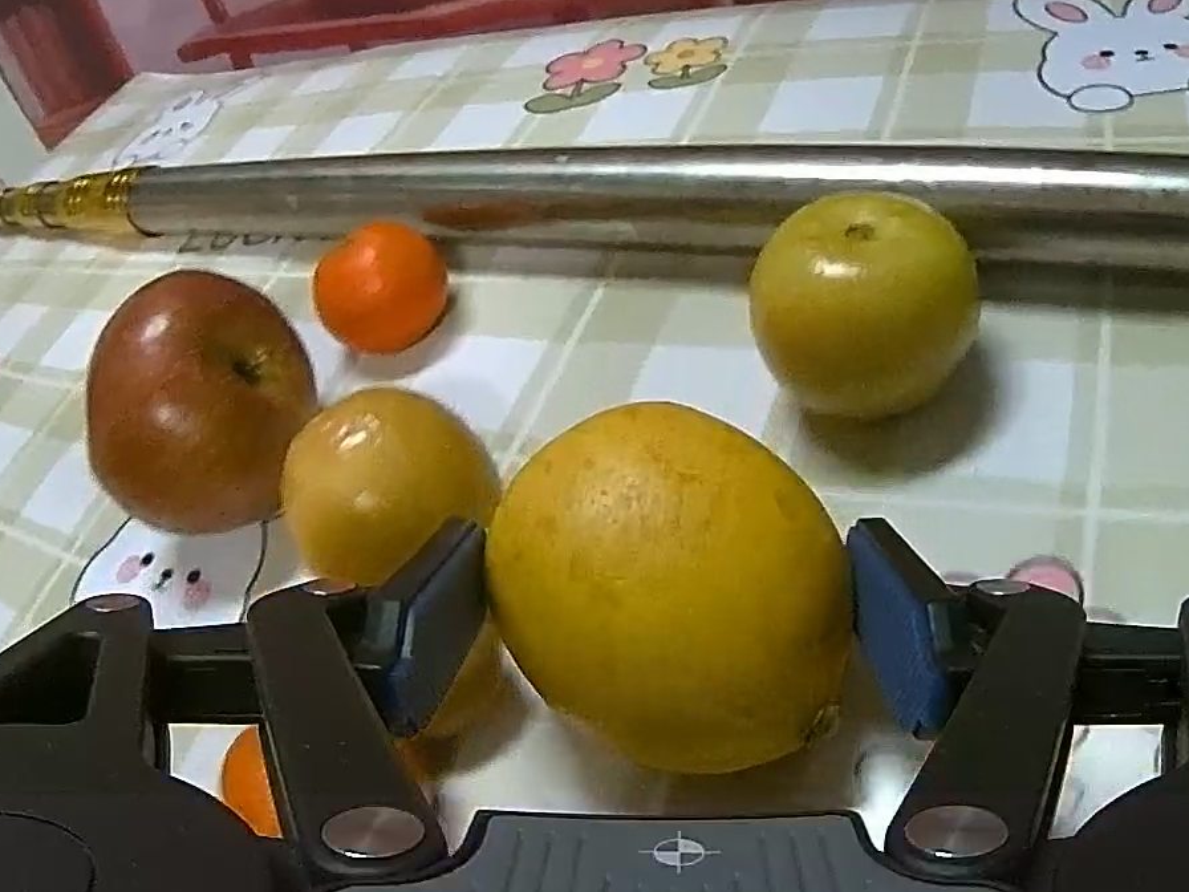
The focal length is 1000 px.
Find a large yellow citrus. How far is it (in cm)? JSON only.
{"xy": [666, 583], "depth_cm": 12.0}
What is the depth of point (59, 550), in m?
0.254
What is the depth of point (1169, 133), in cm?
25.0
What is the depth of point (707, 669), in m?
0.118
